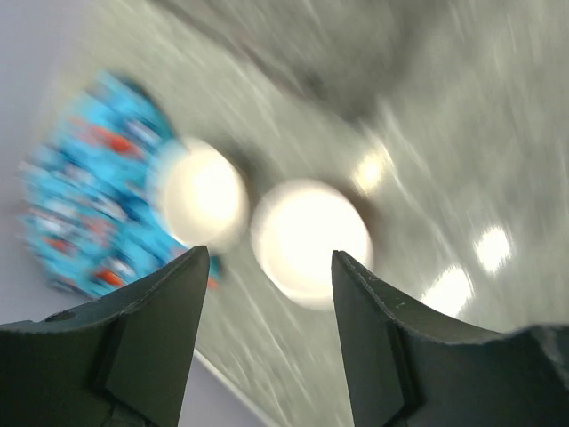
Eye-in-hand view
How far is the surface at (94, 100) from where the picture was taken? Tell me briefly.
20.9 inches or so.
Depth comparison between the surface at (106, 137) and the surface at (537, 38): which is farther? Tell me briefly.
The surface at (106, 137), by depth.
How far from the camera would you say the surface at (564, 148) is? Tell me briefly.
The depth is 12.3 inches.
